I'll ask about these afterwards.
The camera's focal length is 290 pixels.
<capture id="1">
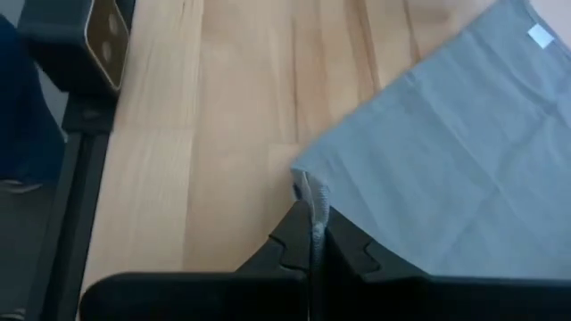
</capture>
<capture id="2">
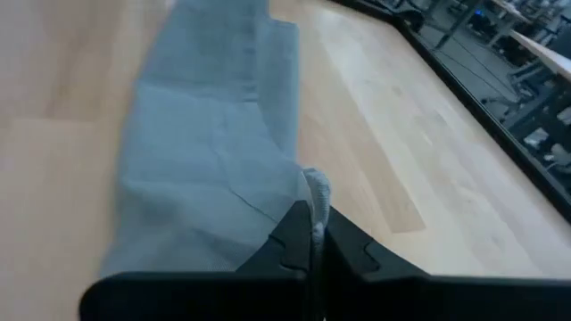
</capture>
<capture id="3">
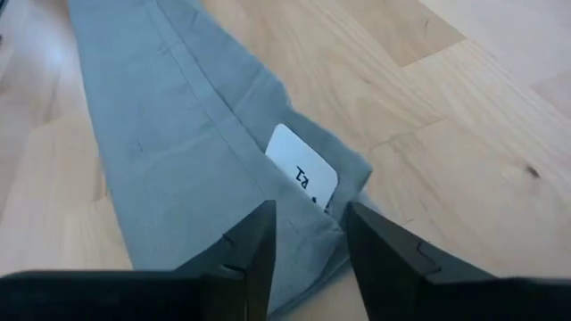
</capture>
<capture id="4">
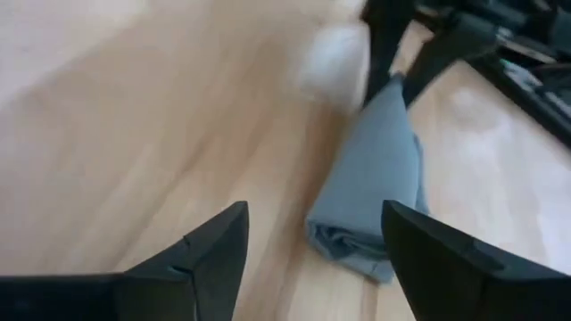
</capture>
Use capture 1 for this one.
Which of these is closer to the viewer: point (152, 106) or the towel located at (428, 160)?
point (152, 106)
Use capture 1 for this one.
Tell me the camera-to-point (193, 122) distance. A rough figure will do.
around 0.18 meters
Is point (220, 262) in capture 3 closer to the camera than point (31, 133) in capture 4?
yes
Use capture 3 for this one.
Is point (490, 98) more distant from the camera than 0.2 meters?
no
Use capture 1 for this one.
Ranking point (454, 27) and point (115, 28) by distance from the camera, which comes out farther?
point (454, 27)
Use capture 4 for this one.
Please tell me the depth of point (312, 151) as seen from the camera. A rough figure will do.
around 0.19 meters
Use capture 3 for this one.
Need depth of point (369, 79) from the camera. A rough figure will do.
around 0.18 meters
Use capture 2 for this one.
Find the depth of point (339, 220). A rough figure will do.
around 0.09 meters
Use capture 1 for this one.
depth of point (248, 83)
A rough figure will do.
around 0.20 meters
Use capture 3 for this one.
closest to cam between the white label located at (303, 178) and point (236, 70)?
the white label located at (303, 178)
